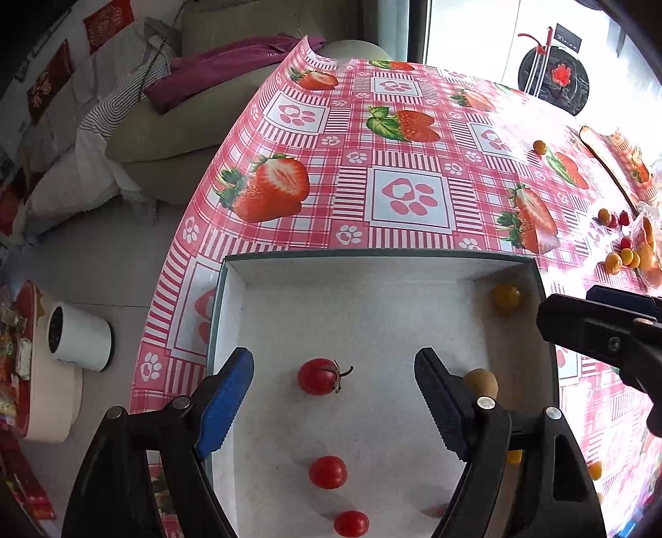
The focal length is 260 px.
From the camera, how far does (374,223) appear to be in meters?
0.194

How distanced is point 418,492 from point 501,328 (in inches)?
4.85

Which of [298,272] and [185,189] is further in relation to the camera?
[185,189]

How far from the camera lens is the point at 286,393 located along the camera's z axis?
0.144 metres

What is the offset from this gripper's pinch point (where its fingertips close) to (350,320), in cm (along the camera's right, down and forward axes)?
(1.1, -1.1, 2.9)

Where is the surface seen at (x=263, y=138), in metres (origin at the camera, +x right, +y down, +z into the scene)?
(-0.071, -0.145, 0.221)

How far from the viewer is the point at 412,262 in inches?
5.86

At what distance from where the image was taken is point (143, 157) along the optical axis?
594mm

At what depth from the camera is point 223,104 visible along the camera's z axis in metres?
0.527

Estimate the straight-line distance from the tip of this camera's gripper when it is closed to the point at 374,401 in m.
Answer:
0.044

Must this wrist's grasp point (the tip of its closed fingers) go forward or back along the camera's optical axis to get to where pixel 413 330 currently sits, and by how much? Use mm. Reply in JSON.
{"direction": "forward", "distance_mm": 24}

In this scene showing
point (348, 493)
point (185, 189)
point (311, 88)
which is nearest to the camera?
point (348, 493)

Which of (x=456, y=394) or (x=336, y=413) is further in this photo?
(x=336, y=413)

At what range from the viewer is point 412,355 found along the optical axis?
0.486ft

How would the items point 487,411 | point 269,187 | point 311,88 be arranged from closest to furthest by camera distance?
1. point 487,411
2. point 269,187
3. point 311,88

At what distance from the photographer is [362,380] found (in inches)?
5.69

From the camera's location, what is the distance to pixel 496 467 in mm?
43

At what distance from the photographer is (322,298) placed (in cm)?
16.6

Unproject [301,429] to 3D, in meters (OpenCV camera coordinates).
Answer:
(-0.019, 0.088, 0.135)

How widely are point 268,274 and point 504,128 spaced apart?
35.8cm

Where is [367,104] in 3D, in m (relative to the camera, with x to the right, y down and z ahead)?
(0.044, -0.231, 0.271)

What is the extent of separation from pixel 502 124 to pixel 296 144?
0.290 meters

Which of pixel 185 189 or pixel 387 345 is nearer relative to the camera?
pixel 387 345

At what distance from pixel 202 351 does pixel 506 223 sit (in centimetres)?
26.7

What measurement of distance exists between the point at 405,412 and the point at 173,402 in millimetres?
124

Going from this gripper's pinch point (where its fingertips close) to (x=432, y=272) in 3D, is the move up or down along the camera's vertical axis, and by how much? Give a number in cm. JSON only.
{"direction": "up", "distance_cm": 4.2}

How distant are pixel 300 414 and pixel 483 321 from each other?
0.441 ft
